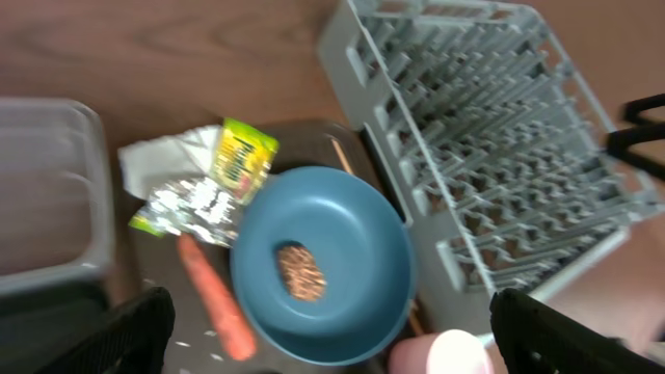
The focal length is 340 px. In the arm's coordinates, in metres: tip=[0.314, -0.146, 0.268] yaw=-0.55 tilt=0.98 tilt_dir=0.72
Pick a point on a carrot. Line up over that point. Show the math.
Carrot: pixel (232, 327)
Where the gripper would land: (212, 337)
Error right in the picture ~ 0.013 m
Error up in the picture ~ 0.008 m
Picture right, in the arm's axes = (cos(yaw), sin(yaw)) = (cos(-0.55), sin(-0.55)) = (0.853, -0.523)
Picture up, in the arm's axes = (-sin(yaw), cos(yaw)) = (0.523, 0.853)
Move = error right * picture right + error up * picture up = 0.013 * (0.853, -0.523) + 0.008 * (0.523, 0.853) = (0.015, 0.000) m
Target = tip + move = (0.314, -0.146) + (0.015, 0.000) = (0.329, -0.146) m
Length of the move = sqrt(0.015**2 + 0.000**2) = 0.015 m
Already lined up (within 0.02 m)? 0.015 < 0.02, so yes
